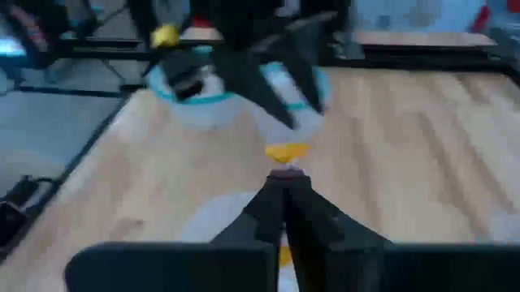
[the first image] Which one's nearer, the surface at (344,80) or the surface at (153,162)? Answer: The surface at (153,162)
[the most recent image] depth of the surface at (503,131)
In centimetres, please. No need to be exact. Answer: 36 cm
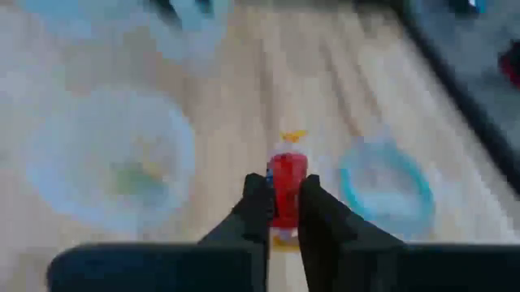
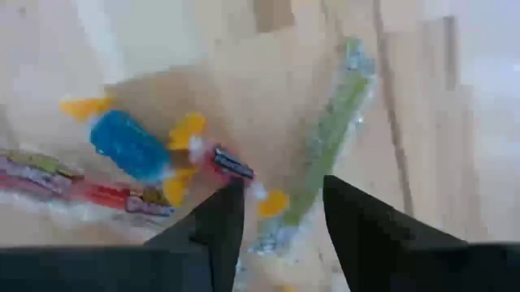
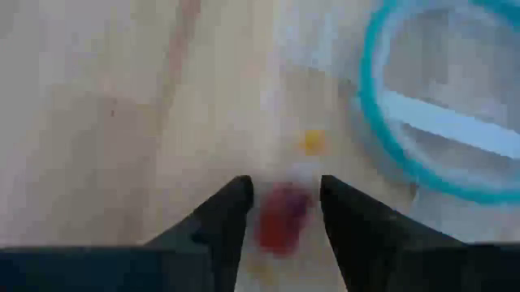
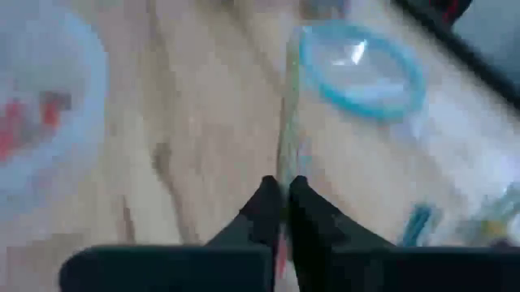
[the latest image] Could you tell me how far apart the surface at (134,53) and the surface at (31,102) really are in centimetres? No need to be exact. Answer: 11 cm
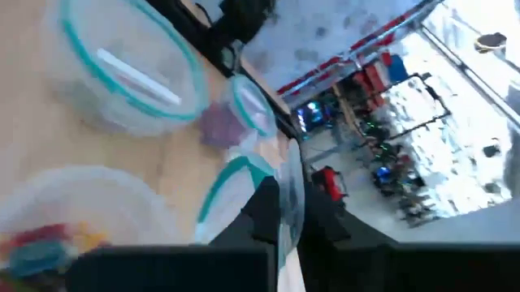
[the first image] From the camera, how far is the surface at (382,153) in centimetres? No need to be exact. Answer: 34 cm
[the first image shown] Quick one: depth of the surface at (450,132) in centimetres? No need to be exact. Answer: 37 cm
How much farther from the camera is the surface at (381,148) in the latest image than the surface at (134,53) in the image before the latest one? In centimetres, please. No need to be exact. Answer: 302 cm
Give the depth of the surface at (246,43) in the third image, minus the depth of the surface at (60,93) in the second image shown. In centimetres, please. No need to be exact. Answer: -26 cm
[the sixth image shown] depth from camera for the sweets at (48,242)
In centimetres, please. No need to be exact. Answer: 19 cm
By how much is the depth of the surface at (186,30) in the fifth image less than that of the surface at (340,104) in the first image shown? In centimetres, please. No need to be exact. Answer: 10 cm
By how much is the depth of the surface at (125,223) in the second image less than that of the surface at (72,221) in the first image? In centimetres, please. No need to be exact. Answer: 6 cm
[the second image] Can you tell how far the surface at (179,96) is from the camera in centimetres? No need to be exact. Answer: 36 cm
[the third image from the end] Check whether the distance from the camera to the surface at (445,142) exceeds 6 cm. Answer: Yep
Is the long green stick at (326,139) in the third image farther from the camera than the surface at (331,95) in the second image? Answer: Nope
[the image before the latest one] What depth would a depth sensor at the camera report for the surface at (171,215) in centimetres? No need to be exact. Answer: 19 cm
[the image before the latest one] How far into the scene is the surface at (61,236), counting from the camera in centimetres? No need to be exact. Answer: 17 cm
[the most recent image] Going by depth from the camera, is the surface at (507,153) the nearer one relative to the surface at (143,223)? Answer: Nope
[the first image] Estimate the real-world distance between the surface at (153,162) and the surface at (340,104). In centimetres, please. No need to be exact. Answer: 30 cm
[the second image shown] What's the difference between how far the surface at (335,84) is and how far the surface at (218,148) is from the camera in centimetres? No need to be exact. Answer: 11 cm
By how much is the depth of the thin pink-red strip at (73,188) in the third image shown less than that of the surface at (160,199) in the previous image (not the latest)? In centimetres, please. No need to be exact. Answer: 11 cm
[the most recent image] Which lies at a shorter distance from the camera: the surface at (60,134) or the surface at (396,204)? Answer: The surface at (60,134)
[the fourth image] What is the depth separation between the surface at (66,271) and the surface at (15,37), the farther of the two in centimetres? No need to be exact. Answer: 7 cm
